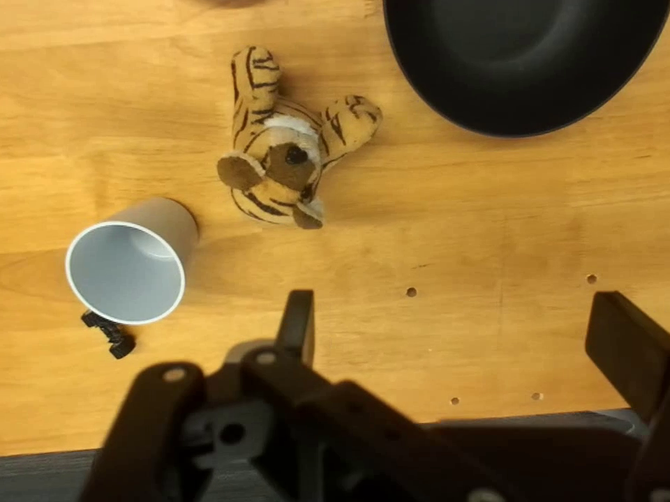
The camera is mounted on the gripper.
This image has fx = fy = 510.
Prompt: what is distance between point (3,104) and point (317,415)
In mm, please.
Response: 406 millimeters

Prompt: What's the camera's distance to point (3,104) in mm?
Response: 387 millimeters

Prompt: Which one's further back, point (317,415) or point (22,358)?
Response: Point (22,358)

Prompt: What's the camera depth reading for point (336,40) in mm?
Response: 363 millimeters

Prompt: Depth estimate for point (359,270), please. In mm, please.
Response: 440 millimeters

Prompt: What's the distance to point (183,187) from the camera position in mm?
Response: 411 millimeters

